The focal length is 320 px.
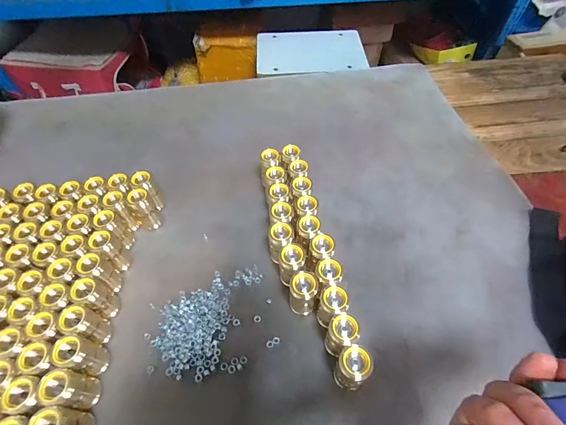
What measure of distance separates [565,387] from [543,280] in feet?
0.915

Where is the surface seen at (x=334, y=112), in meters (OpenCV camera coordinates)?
(0.095, -0.185, 0.592)

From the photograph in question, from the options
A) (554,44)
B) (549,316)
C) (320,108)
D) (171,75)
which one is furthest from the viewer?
(171,75)

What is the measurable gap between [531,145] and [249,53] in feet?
3.233

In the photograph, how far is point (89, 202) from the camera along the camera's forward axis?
0.431m

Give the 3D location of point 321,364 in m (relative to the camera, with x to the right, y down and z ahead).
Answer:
(0.044, 0.172, 0.362)

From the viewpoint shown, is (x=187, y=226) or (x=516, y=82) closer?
(x=187, y=226)

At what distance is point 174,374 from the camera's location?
1.160 feet

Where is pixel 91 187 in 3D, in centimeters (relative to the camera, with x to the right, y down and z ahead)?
(-26.7, -3.5, 44.5)

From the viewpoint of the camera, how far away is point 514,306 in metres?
0.392

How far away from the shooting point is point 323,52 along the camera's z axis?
39.27 inches

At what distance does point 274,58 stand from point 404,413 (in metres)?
0.967

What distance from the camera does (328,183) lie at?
1.661 feet

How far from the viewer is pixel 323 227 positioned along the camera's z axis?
466 millimetres

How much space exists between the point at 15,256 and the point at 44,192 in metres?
0.098

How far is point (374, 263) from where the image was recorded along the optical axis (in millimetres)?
435

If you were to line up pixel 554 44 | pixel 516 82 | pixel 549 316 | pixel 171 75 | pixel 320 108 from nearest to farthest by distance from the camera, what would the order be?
pixel 549 316
pixel 320 108
pixel 516 82
pixel 554 44
pixel 171 75

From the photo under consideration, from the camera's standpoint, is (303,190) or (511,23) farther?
(511,23)

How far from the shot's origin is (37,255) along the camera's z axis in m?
0.386

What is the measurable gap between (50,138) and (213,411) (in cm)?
54.2

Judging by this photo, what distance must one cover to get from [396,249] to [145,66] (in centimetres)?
156.8

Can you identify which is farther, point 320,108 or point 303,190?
point 320,108

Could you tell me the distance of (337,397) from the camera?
338 millimetres
